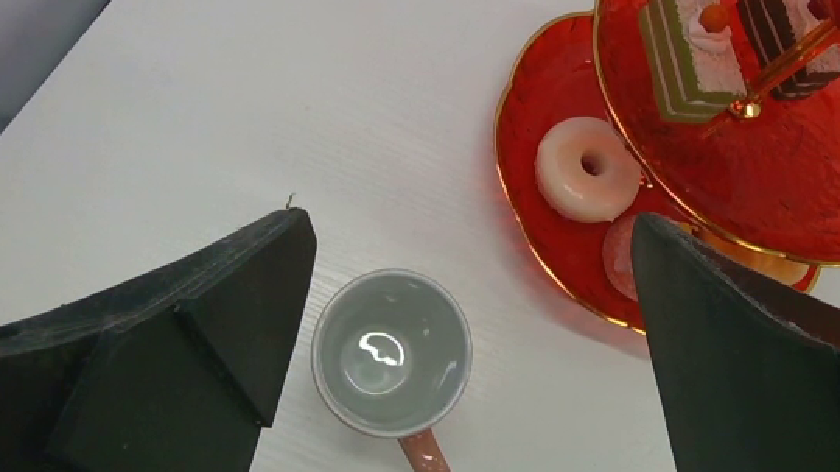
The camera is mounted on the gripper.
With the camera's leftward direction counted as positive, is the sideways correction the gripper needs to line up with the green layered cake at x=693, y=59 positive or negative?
negative
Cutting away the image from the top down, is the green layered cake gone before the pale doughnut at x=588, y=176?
yes
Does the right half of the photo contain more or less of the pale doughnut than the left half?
more
